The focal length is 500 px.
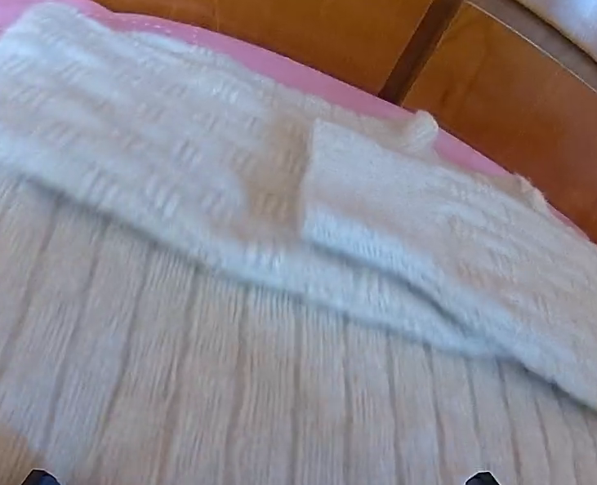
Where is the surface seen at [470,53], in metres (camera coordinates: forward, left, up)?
(0.387, -0.142, 0.163)

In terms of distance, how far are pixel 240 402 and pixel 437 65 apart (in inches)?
13.86

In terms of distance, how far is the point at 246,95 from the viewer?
228mm

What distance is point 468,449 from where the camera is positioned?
5.87 inches

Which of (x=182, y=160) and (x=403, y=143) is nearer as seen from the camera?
(x=182, y=160)

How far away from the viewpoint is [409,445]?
0.466 feet

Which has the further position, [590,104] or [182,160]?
[590,104]

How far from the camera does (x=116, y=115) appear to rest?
17.7 centimetres

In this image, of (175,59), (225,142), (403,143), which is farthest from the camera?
(403,143)

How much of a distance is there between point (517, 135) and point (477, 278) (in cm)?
29.4

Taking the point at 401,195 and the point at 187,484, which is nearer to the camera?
the point at 187,484

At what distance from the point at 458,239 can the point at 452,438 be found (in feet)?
0.29

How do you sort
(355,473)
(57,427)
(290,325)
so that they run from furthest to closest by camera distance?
(290,325)
(355,473)
(57,427)

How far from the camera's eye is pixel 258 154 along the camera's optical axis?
209 millimetres

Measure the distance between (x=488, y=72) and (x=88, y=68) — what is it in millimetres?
326

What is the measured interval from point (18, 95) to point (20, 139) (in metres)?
0.03

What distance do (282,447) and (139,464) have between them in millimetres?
39

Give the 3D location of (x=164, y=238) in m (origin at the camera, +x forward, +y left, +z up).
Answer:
(0.163, 0.044, 0.002)

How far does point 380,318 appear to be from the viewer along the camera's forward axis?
17.3 centimetres

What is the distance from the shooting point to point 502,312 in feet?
0.62

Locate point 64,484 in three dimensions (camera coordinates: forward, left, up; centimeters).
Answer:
(9.5, 5.3, -5.2)

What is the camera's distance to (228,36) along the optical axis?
364 mm

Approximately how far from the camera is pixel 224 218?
173mm
